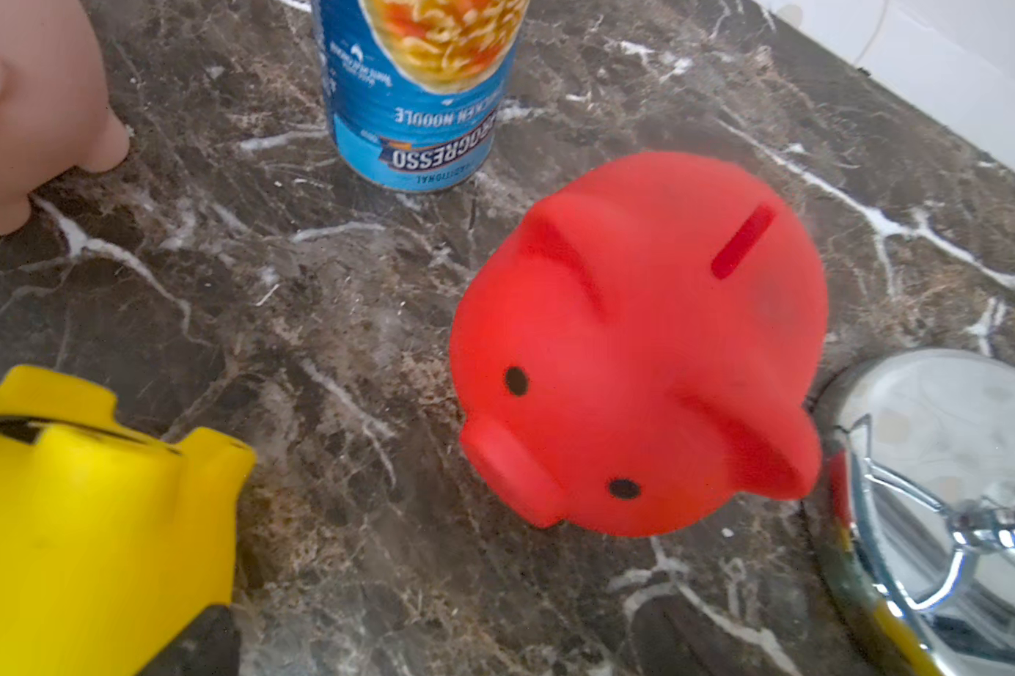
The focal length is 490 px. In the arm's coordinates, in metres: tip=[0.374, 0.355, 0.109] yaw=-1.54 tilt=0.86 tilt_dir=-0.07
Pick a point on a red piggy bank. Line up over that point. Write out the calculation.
Red piggy bank: at (636, 348)
Going straight down, the gripper lands at: (411, 603)
Error right in the picture ≈ 0.045 m
Error up in the picture ≈ 0.055 m
Picture right, in the arm's axes = (cos(yaw), sin(yaw)) = (cos(-1.54), sin(-1.54)) = (0.031, -1.000)
Picture up, in the arm's axes = (-sin(yaw), cos(yaw)) = (1.000, 0.031)
Move = error right × picture right + error up × picture up = 0.045 × (0.031, -1.000) + 0.055 × (1.000, 0.031) = (0.056, -0.043) m
New position = tip + move = (0.374, 0.355) + (0.056, -0.043) = (0.430, 0.312) m
Length of the move = √(0.056² + (-0.043)²) = 0.071 m
Lined up before the move (within 0.02 m)? 0.071 ≥ 0.02, so no
